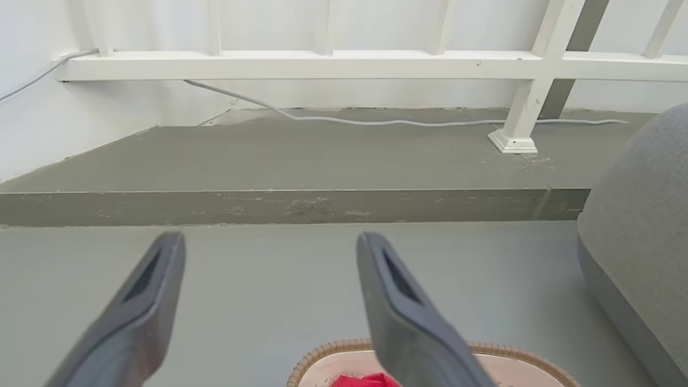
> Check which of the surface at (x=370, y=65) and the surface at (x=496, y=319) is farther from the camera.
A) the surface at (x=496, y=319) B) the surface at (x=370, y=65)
B
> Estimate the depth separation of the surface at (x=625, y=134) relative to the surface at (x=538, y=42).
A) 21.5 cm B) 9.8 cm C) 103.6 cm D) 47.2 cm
A
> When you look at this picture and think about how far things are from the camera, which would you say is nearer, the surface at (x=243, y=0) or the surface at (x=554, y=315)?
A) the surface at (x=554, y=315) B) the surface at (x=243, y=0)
A
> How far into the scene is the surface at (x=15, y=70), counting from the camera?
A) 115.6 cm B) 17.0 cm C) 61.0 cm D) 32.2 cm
C
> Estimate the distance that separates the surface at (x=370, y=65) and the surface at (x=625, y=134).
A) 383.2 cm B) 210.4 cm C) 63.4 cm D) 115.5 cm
C
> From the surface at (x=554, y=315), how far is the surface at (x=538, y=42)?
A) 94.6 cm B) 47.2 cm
B
